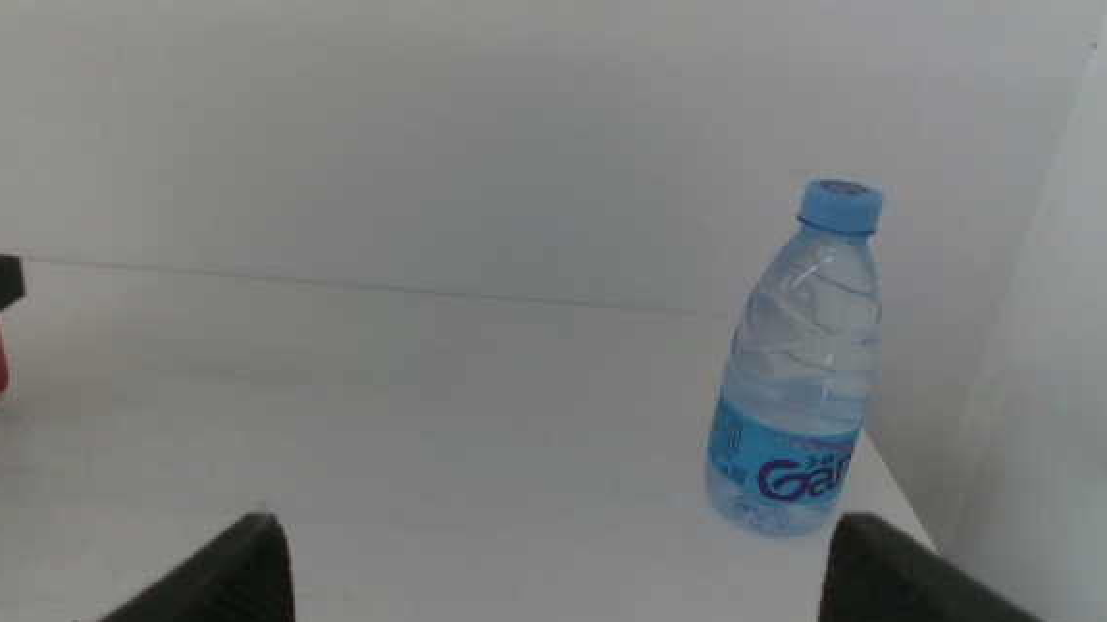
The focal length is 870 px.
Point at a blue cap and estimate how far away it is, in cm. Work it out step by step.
Position in the image: (844, 203)
Edges: (803, 199), (878, 214)
Apparent size = √((878 - 803)² + (214 - 199)²) = 76 px
True size ≈ 2.9 cm
Distance from the camera = focal length × true size / apparent size = 870 × 2.9 / 76 = 33.2 cm
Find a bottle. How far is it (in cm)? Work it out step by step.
Position in the image: (801, 364)
Edges: (764, 532), (843, 182)
Apparent size = √((843 - 764)² + (532 - 182)²) = 359 px
True size ≈ 16.3 cm
Distance from the camera = focal length × true size / apparent size = 870 × 16.3 / 359 = 39.5 cm
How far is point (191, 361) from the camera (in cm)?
52.5
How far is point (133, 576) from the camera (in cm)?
35.9
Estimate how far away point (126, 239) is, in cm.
63.2
